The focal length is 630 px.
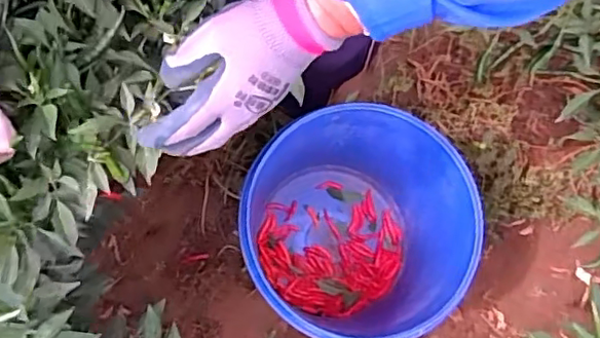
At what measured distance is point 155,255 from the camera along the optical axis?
3.636ft

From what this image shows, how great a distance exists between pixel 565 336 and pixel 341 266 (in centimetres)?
38.6

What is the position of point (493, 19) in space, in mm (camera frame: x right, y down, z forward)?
(127, -99, 417)

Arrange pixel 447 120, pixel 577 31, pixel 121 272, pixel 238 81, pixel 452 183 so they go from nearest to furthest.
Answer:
1. pixel 238 81
2. pixel 577 31
3. pixel 452 183
4. pixel 121 272
5. pixel 447 120

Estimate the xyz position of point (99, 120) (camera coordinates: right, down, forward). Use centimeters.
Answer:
(-17.8, -4.3, 54.4)

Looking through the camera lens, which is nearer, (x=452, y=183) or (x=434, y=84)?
(x=452, y=183)

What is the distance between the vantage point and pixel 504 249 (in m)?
1.170

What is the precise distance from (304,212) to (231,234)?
142mm

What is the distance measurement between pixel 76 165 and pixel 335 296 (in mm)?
666

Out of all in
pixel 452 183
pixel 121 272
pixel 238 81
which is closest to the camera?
pixel 238 81

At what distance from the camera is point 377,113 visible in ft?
2.911

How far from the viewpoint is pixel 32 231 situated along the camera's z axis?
0.540 meters

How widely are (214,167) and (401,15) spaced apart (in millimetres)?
809

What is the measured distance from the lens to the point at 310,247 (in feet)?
3.833

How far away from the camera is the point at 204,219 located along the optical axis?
1.158 m

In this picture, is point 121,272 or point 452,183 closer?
point 452,183

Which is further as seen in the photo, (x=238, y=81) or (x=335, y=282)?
(x=335, y=282)

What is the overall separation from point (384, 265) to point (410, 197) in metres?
0.145

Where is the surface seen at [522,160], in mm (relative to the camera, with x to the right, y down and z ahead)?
(385, -16, 1124)

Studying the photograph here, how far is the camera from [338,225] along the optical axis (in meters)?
1.180

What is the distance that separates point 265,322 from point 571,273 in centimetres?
53.8

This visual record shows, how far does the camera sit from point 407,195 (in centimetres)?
110.5

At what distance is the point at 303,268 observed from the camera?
115.4 cm
